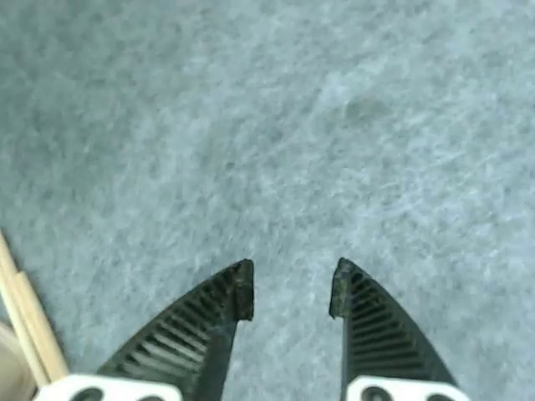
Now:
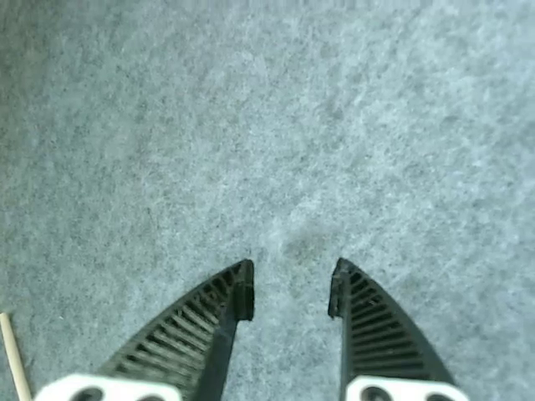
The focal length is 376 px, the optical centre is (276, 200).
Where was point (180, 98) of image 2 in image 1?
out of view
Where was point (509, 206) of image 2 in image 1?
out of view
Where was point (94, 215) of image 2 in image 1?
[89, 20]
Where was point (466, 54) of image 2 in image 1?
out of view
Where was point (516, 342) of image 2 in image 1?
[523, 231]
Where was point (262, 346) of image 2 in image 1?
[283, 201]
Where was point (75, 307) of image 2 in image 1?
[55, 126]
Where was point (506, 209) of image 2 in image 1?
out of view
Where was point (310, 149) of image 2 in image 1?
[388, 7]
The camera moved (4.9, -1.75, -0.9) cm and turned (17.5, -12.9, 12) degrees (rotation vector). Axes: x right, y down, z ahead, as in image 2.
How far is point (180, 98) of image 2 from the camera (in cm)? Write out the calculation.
Match in image 1: out of view, so can't triangulate
Estimated depth ≈ 19.0 cm
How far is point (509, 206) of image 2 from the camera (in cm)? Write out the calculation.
Match in image 1: out of view, so can't triangulate
Estimated depth ≈ 12.3 cm
